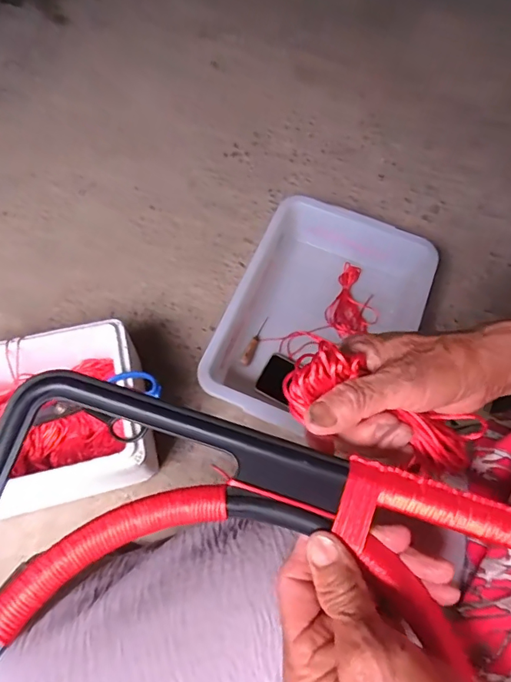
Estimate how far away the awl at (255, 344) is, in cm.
81.4
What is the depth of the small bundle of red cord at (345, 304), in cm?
85.8
